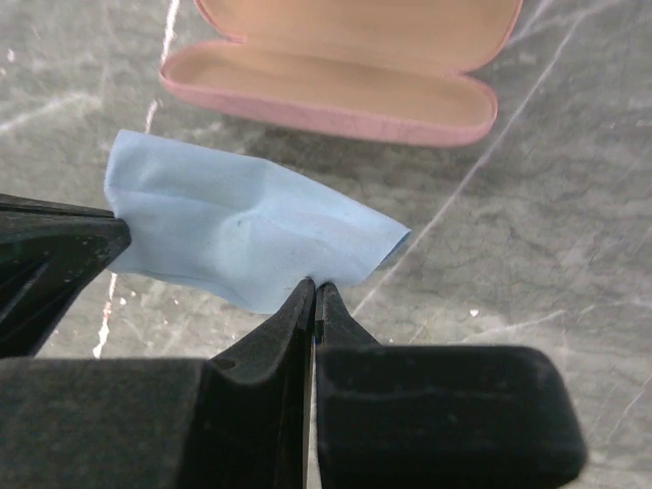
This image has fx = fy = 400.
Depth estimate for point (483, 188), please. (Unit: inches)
The camera is 8.4 inches from point (483, 188).
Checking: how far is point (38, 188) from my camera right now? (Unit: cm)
25.1 centimetres from the camera.
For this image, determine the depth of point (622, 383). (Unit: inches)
Approximately 8.3 inches.
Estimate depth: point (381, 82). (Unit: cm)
Maybe 20.7 centimetres.
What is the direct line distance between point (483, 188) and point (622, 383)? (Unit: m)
Roughly 0.127 metres in a straight line.
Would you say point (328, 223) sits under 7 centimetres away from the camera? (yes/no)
no
